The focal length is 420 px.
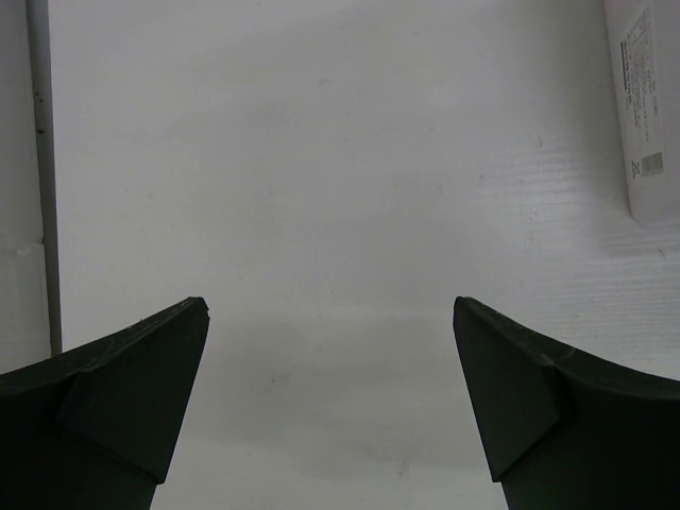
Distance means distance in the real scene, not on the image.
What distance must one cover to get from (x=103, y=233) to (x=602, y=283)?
0.344 meters

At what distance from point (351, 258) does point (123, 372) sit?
0.170 meters

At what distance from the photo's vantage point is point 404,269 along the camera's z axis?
0.243 metres

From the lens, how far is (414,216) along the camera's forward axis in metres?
0.242

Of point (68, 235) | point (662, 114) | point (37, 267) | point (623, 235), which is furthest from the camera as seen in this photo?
point (37, 267)

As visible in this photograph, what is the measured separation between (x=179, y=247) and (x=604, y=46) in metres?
0.285

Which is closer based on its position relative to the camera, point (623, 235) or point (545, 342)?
point (545, 342)

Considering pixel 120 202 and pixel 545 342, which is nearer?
pixel 545 342

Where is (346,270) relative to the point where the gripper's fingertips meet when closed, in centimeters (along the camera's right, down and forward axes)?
(0.8, -1.0, 10.6)

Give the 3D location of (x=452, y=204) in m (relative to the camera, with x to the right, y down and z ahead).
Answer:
(0.061, -0.032, 0.234)

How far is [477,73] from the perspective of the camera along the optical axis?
0.754 feet

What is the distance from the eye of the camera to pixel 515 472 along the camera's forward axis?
0.320ft

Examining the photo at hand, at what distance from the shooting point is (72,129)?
339 mm

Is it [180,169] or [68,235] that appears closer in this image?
[180,169]

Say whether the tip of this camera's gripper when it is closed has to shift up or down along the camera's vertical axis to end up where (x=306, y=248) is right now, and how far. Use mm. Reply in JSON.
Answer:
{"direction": "up", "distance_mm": 24}

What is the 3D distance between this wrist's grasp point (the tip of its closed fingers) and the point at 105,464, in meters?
0.081

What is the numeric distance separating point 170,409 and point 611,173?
223mm

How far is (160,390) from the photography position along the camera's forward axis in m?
0.115

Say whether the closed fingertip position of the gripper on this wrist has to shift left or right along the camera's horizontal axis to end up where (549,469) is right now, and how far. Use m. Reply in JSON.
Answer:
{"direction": "right", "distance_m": 0.047}

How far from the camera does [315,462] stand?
0.859ft

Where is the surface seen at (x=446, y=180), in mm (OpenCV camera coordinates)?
(59, -46, 236)

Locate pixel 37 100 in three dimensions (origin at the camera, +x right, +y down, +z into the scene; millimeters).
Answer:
(-337, -177, 454)

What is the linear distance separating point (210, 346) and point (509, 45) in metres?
0.264

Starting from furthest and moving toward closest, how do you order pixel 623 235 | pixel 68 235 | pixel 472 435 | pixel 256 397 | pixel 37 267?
1. pixel 37 267
2. pixel 68 235
3. pixel 256 397
4. pixel 472 435
5. pixel 623 235

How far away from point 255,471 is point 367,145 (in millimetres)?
225

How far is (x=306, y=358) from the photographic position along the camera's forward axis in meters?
0.265

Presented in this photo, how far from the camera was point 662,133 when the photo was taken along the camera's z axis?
154mm
